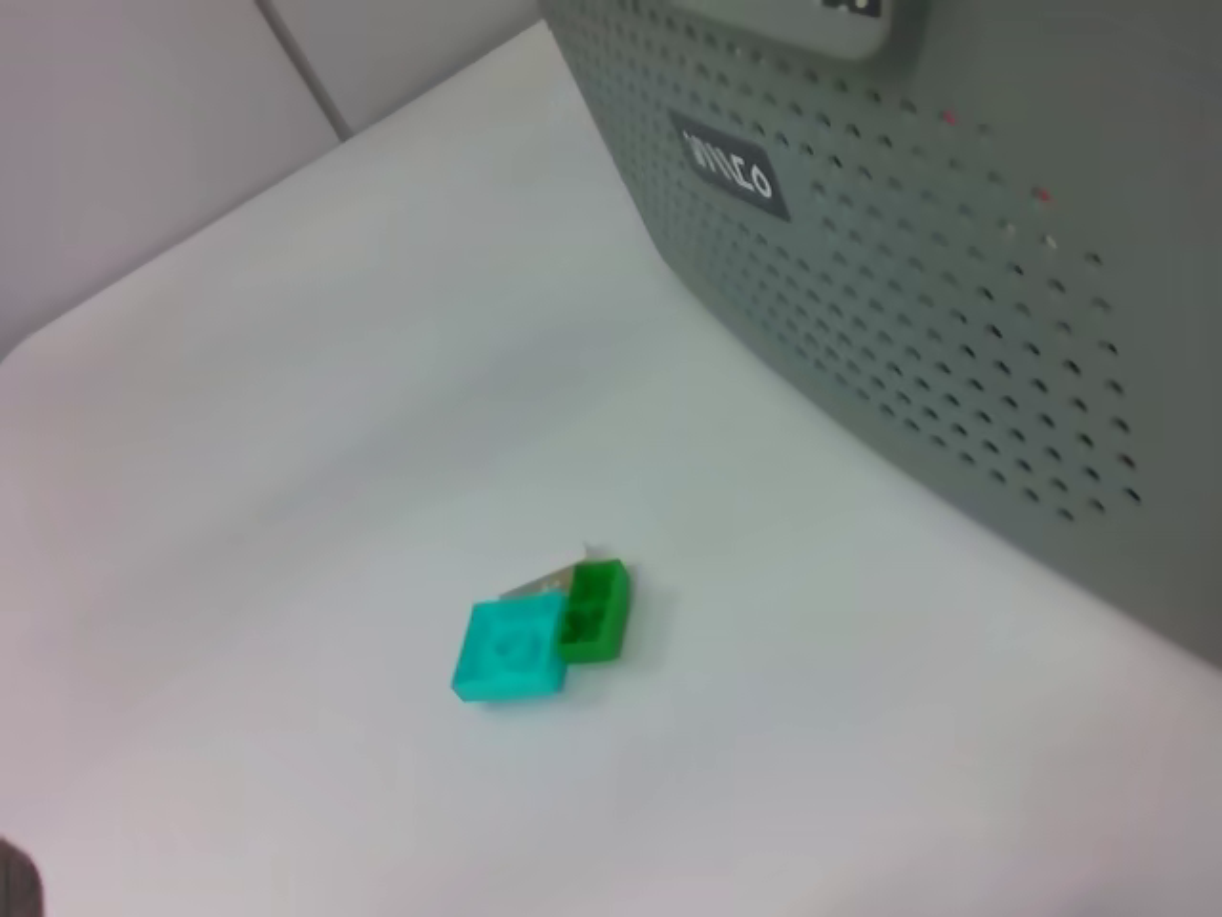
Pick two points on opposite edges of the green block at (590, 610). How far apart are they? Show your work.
Actual size: about 1.8 cm
Opposite edges: (568, 607), (626, 617)
Size in pixels = sqrt((626 - 568)^2 + (617 - 607)^2) = 59 px
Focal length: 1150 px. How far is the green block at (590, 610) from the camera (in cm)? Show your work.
Distance = focal length * actual size / size in pixels = 1150 * 1.8 / 59 = 35.1 cm
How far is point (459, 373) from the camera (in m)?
0.48
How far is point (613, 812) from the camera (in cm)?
30.9
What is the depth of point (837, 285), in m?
0.29
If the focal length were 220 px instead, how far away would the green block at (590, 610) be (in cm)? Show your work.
Distance = focal length * actual size / size in pixels = 220 * 1.8 / 59 = 6.7 cm
